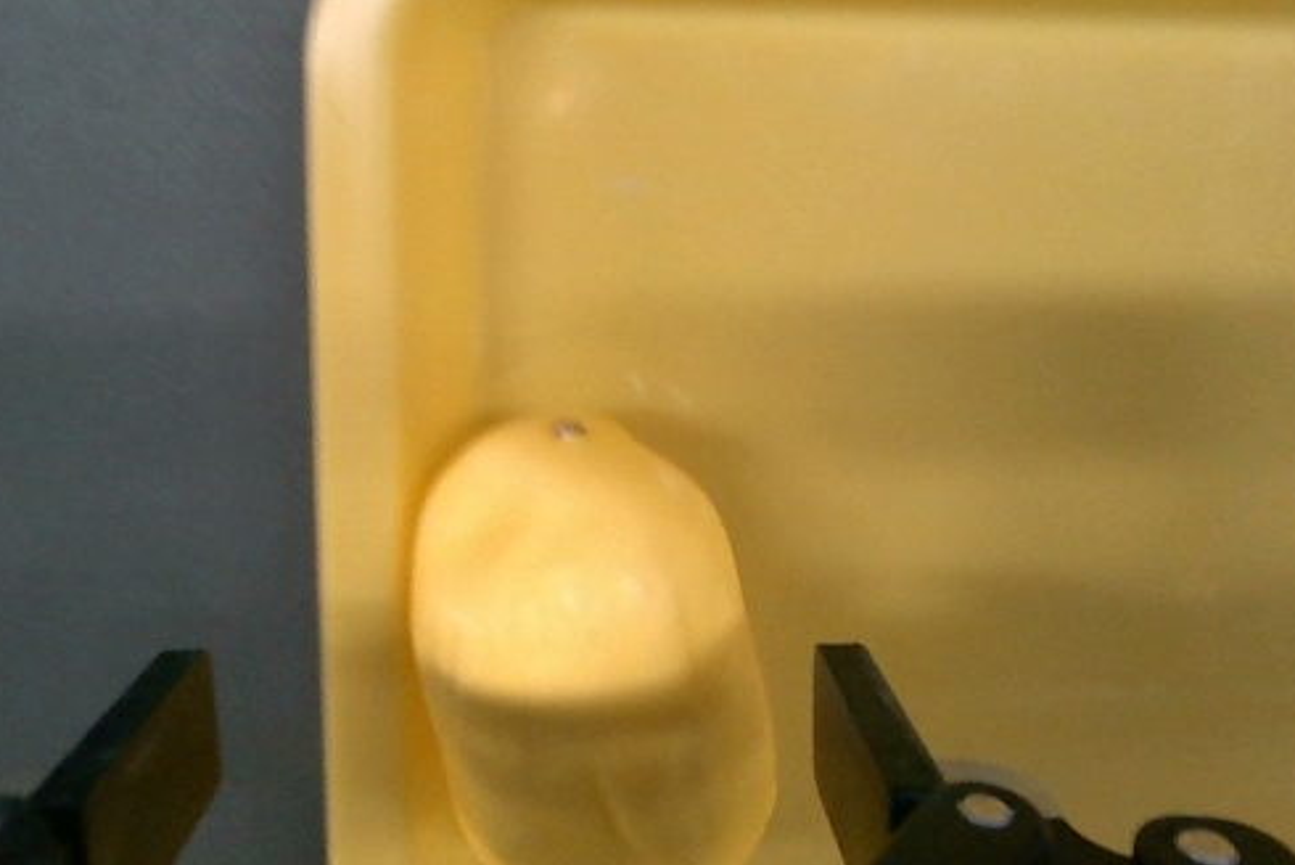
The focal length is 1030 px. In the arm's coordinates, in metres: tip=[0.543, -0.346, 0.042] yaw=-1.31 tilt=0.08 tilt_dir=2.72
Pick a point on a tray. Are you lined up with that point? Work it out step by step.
Tray: at (947, 175)
Going straight down, the gripper lands at: (517, 713)
Error right in the picture ≈ 0.078 m
Error up in the picture ≈ 0.085 m
Picture right, in the arm's axes = (cos(yaw), sin(yaw)) = (cos(-1.31), sin(-1.31)) = (0.258, -0.966)
Picture up, in the arm's axes = (-sin(yaw), cos(yaw)) = (0.966, 0.258)
Move = error right × picture right + error up × picture up = 0.078 × (0.258, -0.966) + 0.085 × (0.966, 0.258) = (0.102, -0.053) m
Goal = tip + move = (0.543, -0.346) + (0.102, -0.053) = (0.645, -0.399) m
Length of the move = √(0.102² + (-0.053)²) = 0.115 m
Lined up (within 0.02 m)? 0.115 ≥ 0.02, so no
